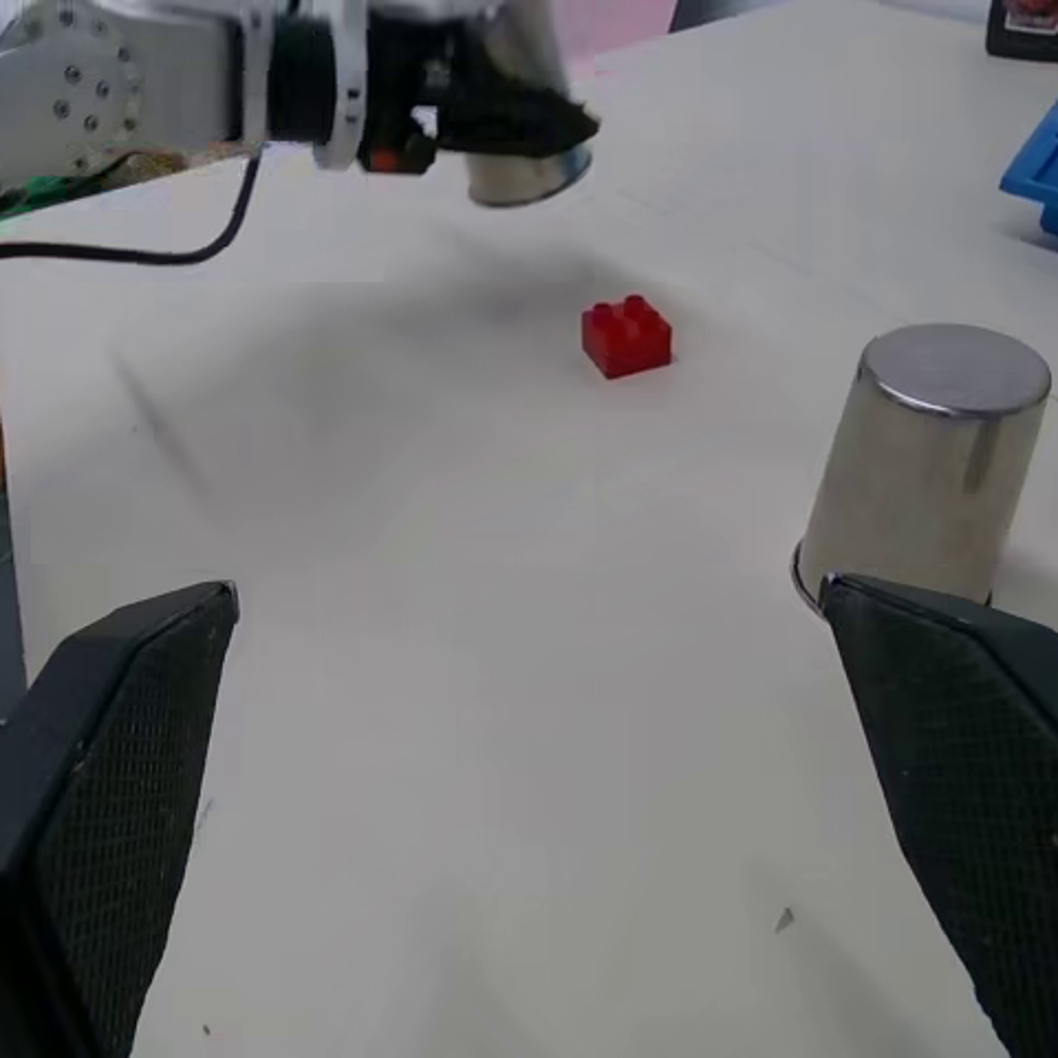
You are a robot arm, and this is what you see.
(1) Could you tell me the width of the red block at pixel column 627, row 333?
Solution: approx. 3.9 centimetres
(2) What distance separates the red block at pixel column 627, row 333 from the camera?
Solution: approx. 37.5 centimetres
